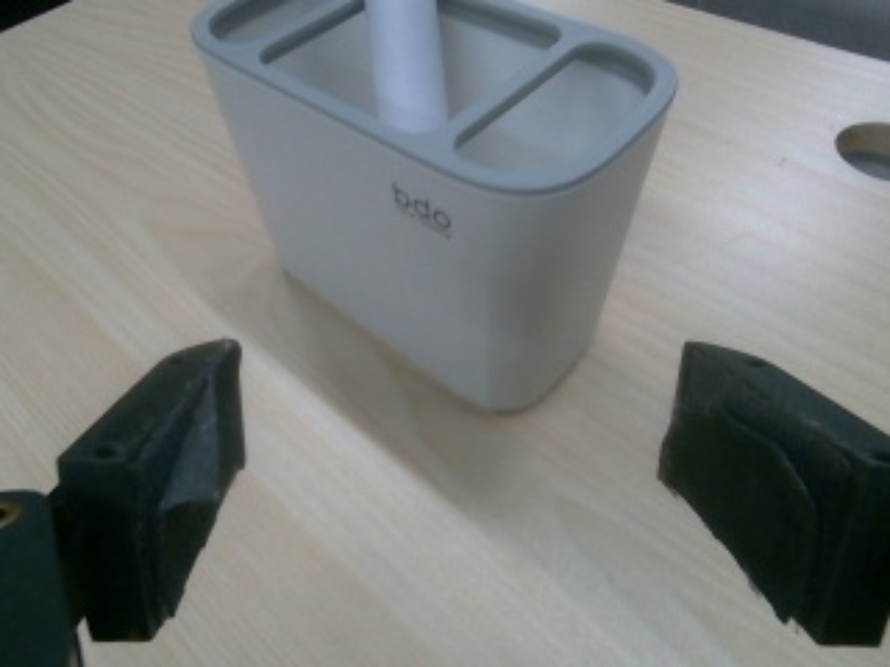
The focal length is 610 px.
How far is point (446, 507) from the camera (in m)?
0.213
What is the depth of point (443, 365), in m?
0.223
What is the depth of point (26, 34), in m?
0.441
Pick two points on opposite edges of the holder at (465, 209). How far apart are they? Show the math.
Actual span: about 14.1 cm
Edges: (220, 109), (620, 244)
Span in pixels = sqrt((620 - 220)^2 + (244 - 109)^2) = 422 px
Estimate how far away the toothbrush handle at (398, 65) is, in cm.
20.9
